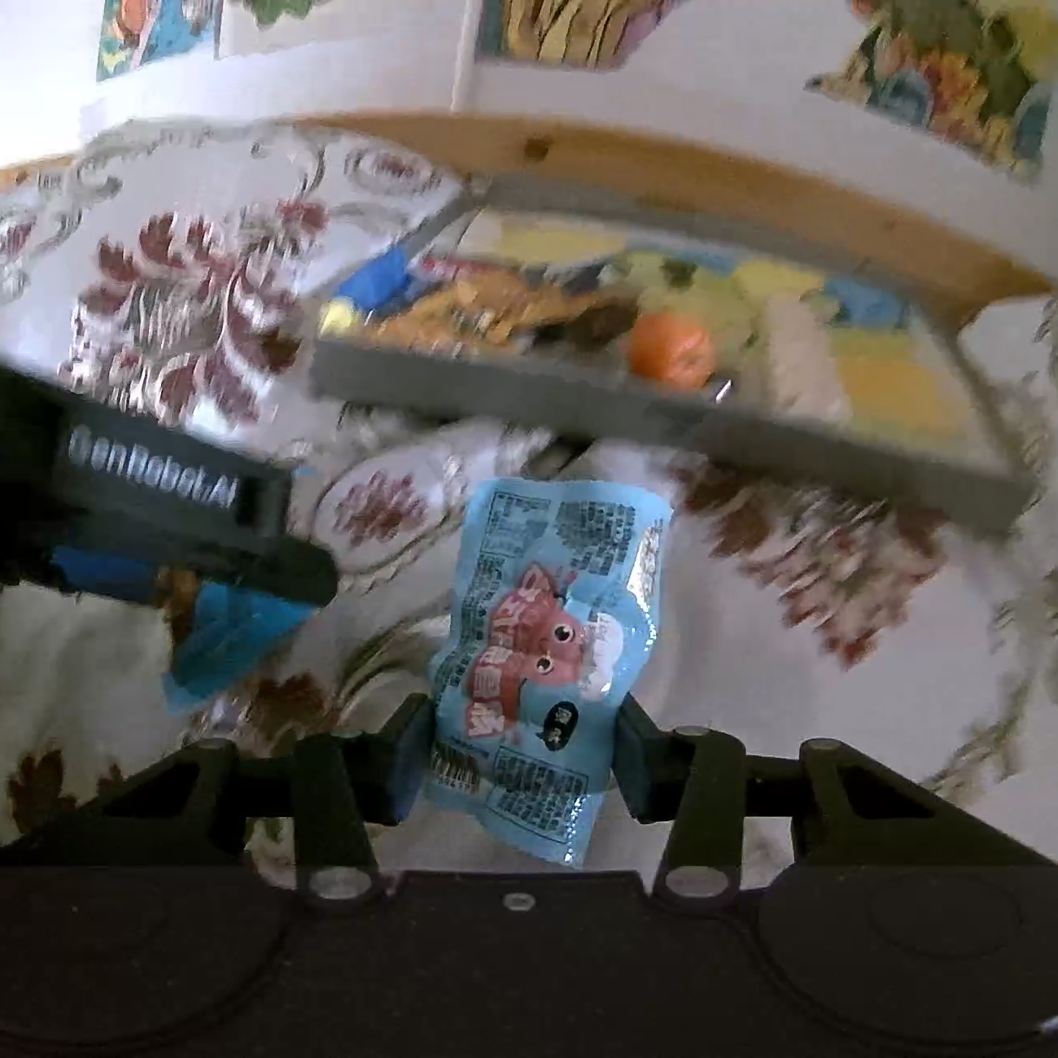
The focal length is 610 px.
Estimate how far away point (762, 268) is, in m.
0.392
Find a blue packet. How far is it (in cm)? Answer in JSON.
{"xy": [560, 563], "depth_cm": 13.5}
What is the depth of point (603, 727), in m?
0.121
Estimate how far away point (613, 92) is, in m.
0.407
